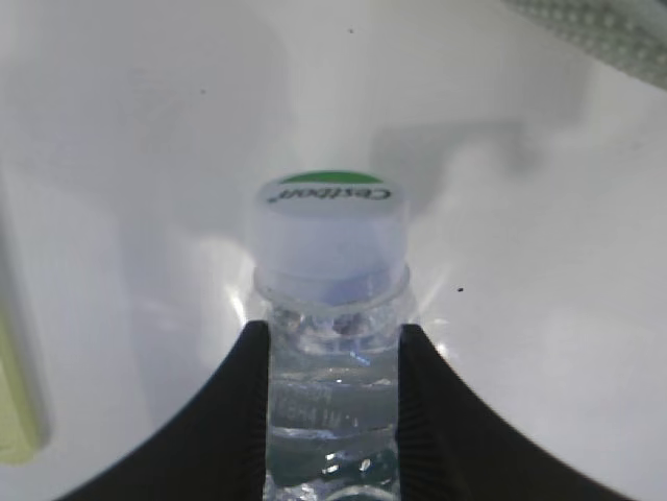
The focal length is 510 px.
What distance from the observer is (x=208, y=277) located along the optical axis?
149 mm

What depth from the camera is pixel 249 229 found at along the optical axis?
14.6 centimetres

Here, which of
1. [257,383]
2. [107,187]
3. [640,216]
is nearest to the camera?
[257,383]

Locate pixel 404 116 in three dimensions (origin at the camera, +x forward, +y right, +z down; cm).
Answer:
(13.9, 1.9, -3.1)

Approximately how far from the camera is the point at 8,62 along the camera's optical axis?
0.401 feet

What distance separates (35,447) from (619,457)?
0.678 ft

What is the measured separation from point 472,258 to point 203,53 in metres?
0.096

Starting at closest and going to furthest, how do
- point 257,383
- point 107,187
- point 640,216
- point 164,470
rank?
point 164,470
point 257,383
point 107,187
point 640,216

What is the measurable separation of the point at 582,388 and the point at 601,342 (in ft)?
0.062

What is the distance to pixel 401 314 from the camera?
0.527 ft

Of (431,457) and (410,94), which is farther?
(410,94)

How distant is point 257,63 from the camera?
0.129m

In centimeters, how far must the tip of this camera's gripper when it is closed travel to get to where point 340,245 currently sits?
2.9

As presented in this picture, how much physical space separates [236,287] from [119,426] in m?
0.061

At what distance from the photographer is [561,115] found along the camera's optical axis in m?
0.144

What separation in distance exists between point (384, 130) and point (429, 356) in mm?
66

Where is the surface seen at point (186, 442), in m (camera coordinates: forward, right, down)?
(0.072, -0.021, 0.030)

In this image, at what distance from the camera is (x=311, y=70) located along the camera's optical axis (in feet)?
0.431

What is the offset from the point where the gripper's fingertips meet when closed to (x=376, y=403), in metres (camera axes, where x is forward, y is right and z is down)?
(-0.005, 0.010, 0.014)

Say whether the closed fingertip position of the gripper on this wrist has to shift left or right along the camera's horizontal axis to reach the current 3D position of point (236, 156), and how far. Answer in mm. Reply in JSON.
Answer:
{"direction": "left", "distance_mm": 26}

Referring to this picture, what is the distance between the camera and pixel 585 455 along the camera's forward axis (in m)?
0.194

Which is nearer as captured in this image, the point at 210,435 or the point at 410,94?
the point at 210,435

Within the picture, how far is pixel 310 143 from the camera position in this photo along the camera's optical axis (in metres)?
0.138

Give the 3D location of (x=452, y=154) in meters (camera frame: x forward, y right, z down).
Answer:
(0.145, 0.033, -0.021)

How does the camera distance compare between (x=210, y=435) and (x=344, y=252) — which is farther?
(x=344, y=252)

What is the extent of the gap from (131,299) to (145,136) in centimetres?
4.8

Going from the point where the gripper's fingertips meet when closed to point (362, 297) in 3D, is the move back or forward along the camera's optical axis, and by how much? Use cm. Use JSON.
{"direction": "forward", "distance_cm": 2.4}
